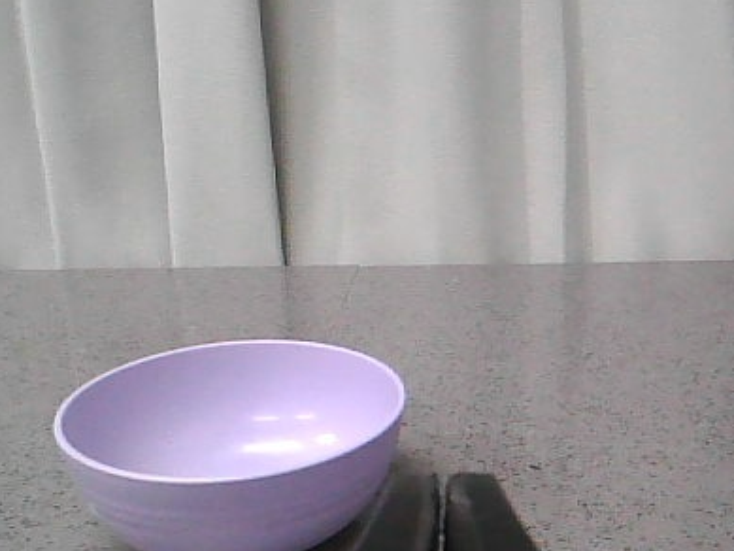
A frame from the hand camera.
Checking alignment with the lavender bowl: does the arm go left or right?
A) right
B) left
B
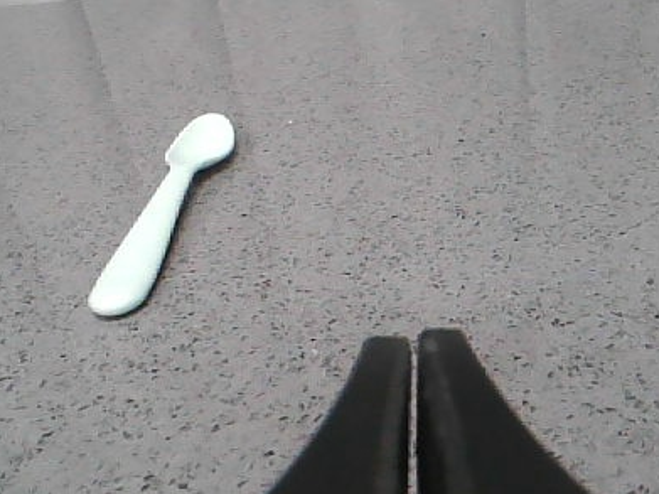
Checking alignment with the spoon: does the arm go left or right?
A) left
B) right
A
